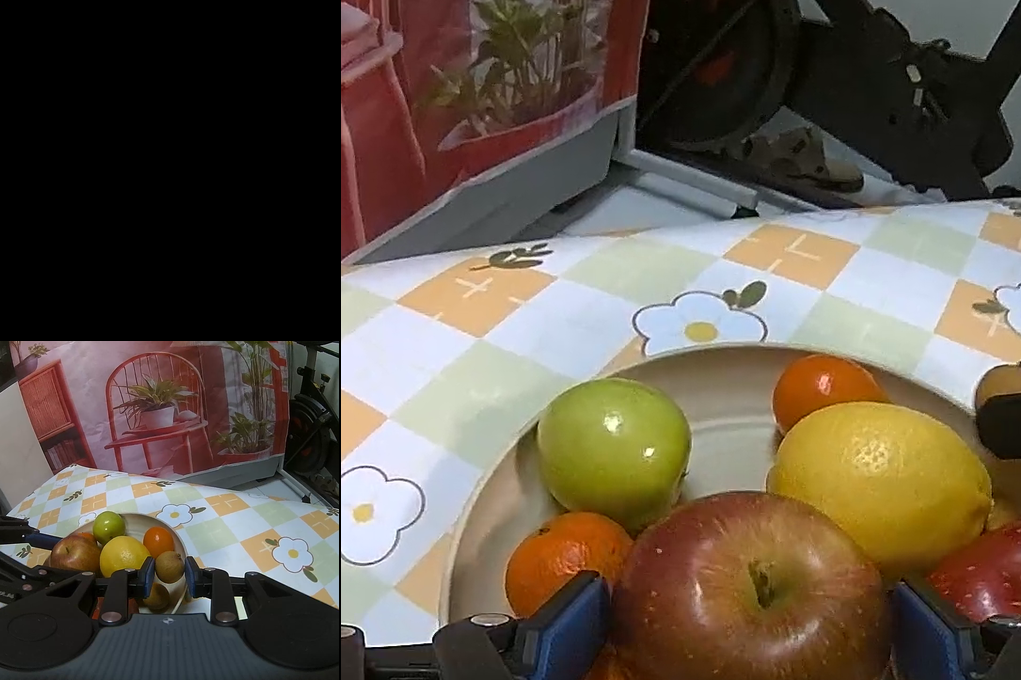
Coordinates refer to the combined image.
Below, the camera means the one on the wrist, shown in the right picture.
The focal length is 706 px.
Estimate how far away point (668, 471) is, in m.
0.206
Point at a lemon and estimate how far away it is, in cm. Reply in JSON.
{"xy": [879, 488], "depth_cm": 18.5}
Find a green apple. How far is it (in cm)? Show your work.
Position in the image: (616, 450)
Edge pixels: (537, 422), (684, 477)
Apparent span = sqrt((684 - 537)^2 + (477 - 422)^2) = 157 px
Real span: about 4.7 cm
Depth = focal length * real span / apparent span = 706 * 4.7 / 157 = 21.1 cm
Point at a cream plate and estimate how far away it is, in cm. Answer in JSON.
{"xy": [498, 501], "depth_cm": 20.1}
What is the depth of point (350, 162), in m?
0.694
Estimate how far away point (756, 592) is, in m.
0.145
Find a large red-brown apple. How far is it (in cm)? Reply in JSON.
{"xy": [752, 614], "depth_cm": 14.3}
